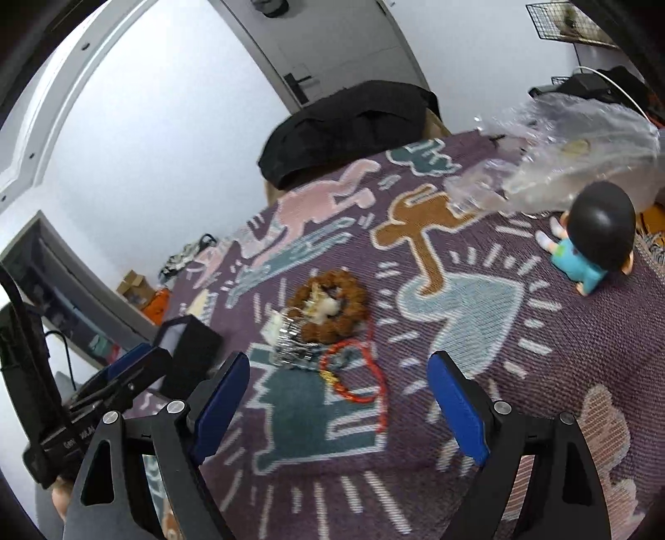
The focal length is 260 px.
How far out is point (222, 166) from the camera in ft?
4.94

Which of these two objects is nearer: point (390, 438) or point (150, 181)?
point (390, 438)

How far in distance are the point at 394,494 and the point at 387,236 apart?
0.27 m

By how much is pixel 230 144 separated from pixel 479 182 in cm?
166.8

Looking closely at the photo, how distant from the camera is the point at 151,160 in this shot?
1349 millimetres

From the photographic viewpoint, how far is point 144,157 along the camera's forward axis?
51.96 inches

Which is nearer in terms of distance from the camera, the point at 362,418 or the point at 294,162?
the point at 362,418

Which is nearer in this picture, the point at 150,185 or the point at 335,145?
the point at 335,145

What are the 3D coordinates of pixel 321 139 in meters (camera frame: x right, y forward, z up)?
(-0.037, 0.574, 0.372)

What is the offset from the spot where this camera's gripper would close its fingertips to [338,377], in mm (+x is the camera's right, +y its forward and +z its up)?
(1, 81, -42)

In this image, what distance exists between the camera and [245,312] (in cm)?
34.4

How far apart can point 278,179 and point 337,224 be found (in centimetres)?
32.0

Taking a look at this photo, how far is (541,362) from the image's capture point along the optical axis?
12.9cm

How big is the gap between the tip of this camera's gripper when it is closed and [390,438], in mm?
81

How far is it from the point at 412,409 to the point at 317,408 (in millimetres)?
80

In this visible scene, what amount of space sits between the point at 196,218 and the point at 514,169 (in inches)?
80.17

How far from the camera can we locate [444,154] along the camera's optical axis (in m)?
0.36

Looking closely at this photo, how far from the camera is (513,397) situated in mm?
127

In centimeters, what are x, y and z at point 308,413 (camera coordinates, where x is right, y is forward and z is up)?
(-2.4, 19.8, -10.9)

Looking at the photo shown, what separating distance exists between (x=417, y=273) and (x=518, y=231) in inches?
4.68

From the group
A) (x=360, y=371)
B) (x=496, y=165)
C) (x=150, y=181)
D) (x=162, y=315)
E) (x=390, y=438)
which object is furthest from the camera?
(x=162, y=315)

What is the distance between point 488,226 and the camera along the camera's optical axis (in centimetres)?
23.3

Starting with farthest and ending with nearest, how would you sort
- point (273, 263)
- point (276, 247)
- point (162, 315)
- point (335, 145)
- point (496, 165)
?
point (162, 315) → point (335, 145) → point (276, 247) → point (273, 263) → point (496, 165)

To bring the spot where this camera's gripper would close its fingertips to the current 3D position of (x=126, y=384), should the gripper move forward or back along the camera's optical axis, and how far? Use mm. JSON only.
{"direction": "back", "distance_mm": 18}

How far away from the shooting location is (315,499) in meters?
0.14

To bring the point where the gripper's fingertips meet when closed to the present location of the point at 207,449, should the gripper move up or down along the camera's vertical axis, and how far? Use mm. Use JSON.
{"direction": "down", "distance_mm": 17}

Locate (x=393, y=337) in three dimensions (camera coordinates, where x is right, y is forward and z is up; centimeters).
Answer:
(4.8, 21.0, -4.3)
